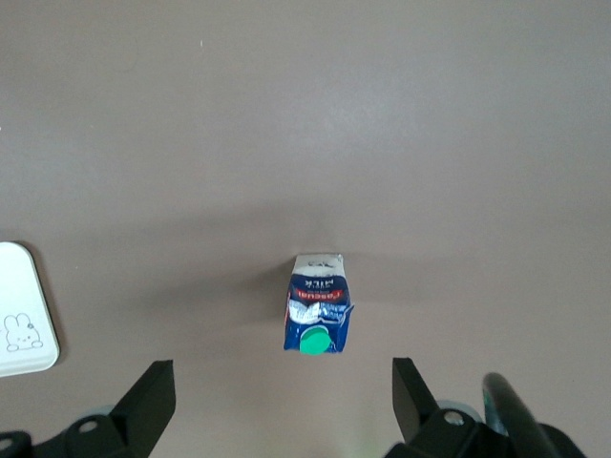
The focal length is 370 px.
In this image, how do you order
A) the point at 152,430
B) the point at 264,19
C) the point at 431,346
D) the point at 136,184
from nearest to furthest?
the point at 152,430, the point at 264,19, the point at 136,184, the point at 431,346

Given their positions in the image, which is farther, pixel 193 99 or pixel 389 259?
pixel 389 259

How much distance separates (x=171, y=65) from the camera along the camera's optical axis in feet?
1.724

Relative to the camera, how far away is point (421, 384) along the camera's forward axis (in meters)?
0.124

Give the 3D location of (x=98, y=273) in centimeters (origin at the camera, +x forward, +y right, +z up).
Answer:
(58.5, -33.3, -6.8)

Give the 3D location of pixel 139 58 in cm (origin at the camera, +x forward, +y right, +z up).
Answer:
(52.3, -24.0, 24.6)

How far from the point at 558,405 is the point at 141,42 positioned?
2.954 ft

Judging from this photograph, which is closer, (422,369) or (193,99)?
(193,99)

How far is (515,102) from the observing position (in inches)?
21.40

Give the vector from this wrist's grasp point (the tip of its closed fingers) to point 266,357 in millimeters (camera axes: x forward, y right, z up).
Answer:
(456, -58, -153)

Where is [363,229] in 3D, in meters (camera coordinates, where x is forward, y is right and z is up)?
(0.579, 0.087, 0.002)

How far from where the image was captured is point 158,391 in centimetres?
13.3

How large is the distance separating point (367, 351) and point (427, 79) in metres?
0.439

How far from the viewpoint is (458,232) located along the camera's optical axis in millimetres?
582

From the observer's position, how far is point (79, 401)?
0.629 metres

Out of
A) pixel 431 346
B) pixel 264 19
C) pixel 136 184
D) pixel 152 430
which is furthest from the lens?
pixel 431 346

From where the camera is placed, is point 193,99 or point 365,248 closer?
point 193,99

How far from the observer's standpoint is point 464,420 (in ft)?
0.330

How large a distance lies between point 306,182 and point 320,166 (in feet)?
0.104

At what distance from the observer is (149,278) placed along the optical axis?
58.8 cm

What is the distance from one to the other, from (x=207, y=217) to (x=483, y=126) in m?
0.440

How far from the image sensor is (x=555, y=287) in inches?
23.75

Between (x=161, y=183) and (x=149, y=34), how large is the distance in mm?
210

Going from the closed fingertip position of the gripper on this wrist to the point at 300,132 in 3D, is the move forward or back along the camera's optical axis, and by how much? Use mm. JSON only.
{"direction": "forward", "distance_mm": 384}

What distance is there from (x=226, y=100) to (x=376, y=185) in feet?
0.838

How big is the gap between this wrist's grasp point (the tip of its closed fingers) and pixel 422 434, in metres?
0.074

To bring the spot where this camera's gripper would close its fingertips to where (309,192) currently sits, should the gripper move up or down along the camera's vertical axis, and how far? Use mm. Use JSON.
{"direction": "up", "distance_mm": 118}
